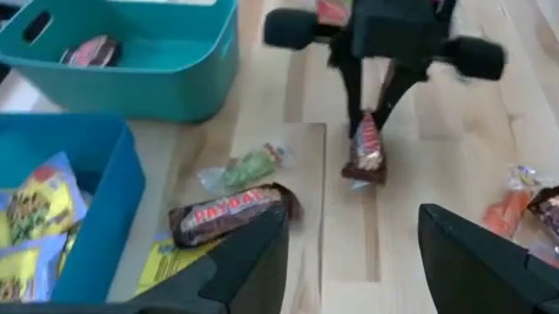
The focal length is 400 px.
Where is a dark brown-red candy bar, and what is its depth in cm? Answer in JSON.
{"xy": [201, 221], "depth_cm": 29.5}
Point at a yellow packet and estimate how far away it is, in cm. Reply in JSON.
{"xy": [9, 275], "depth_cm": 27.9}
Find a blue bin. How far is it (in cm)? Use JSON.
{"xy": [169, 80], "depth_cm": 32.5}
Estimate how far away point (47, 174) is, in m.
0.320
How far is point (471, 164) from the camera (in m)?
0.351
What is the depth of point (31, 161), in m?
0.336
